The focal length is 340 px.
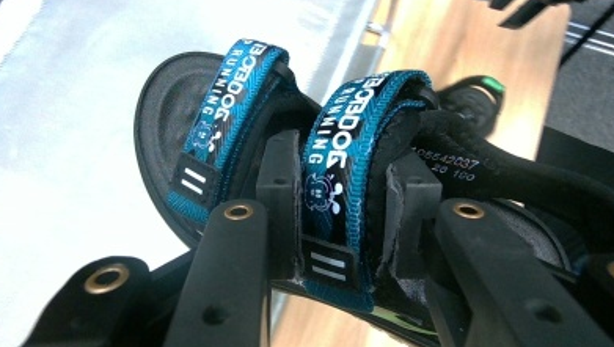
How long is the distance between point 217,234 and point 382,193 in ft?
0.152

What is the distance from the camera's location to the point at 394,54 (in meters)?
0.437

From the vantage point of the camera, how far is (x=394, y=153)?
9.8 centimetres

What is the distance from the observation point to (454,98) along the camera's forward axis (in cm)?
35.9

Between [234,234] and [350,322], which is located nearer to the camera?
[234,234]

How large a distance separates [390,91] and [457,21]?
0.430 m

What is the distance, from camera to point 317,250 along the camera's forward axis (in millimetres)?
95

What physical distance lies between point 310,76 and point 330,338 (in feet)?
1.004

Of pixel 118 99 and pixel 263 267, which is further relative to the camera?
pixel 118 99

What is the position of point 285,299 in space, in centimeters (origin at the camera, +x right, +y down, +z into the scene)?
(-2.3, 13.4, 36.7)

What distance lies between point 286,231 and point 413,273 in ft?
0.118

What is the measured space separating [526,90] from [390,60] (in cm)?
17.1

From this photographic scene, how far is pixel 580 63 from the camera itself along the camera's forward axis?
109.0 centimetres

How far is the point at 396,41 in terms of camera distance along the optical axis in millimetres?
442

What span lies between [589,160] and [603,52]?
93.6 cm

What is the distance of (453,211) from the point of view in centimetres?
7.7

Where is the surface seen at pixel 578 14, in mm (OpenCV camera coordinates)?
(902, -526, 1103)

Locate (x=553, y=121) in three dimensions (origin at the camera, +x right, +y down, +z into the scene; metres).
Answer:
(0.777, -0.163, 1.054)

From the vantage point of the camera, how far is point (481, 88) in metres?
0.348

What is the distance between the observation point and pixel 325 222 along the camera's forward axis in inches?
3.75

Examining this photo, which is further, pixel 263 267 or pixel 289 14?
pixel 289 14

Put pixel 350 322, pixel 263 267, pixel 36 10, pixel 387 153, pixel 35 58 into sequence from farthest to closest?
pixel 35 58 → pixel 350 322 → pixel 36 10 → pixel 387 153 → pixel 263 267

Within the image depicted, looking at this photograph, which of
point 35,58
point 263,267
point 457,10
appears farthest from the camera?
point 457,10
